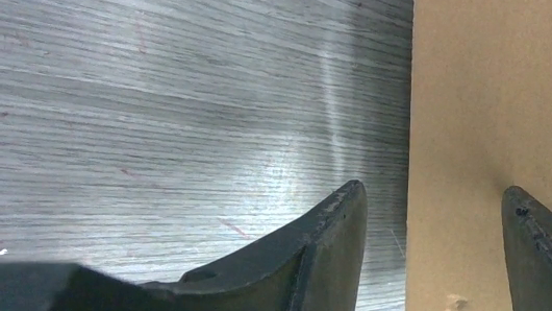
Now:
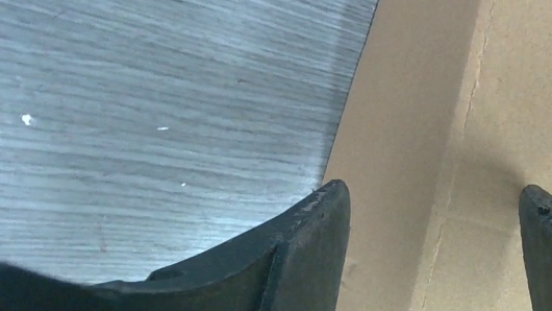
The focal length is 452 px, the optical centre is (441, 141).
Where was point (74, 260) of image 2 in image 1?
[112, 59]
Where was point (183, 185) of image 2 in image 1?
out of view
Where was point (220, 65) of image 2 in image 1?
out of view
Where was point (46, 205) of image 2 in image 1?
out of view
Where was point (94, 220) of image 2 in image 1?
[132, 15]
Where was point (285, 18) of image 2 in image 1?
out of view
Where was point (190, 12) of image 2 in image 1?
out of view
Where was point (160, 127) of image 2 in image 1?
out of view
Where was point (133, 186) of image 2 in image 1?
out of view
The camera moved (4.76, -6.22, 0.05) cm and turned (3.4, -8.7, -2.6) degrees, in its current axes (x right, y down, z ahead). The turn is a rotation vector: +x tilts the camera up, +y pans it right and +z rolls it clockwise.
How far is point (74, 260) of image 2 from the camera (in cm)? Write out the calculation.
Same point in image 1: (112, 59)
Lens distortion: too large to triangulate
Depth ≈ 15.4 cm
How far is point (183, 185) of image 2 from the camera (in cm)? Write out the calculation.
Same point in image 1: out of view, so can't triangulate
Depth ≈ 16.7 cm
